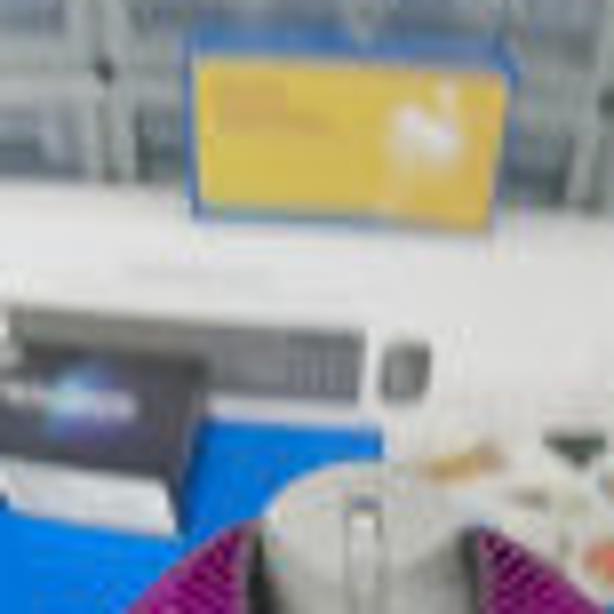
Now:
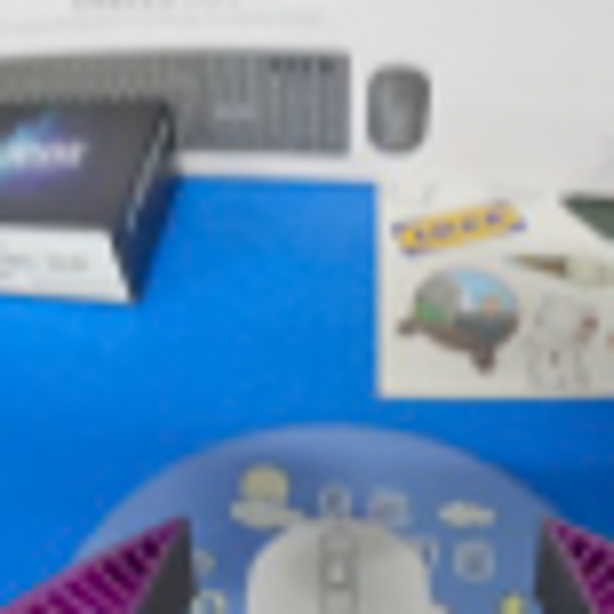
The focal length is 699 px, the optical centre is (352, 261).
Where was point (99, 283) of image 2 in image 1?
[151, 521]
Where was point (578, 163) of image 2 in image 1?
[555, 405]
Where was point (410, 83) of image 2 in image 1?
[416, 354]
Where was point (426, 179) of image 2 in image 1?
[425, 424]
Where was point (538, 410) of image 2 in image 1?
out of view
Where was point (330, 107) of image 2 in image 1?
[347, 373]
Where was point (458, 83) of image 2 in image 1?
[458, 354]
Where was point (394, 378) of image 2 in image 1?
hidden
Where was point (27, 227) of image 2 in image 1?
[89, 474]
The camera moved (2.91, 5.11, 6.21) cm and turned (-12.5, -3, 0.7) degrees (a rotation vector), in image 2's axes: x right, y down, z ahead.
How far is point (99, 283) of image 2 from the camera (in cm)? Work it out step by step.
Match in image 1: (151, 521)
Lens distortion: too large to triangulate
Depth by eye ≈ 30.8 cm
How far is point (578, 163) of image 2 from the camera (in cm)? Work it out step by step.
Match in image 1: (555, 405)
Lens distortion: too large to triangulate
Depth by eye ≈ 35.8 cm
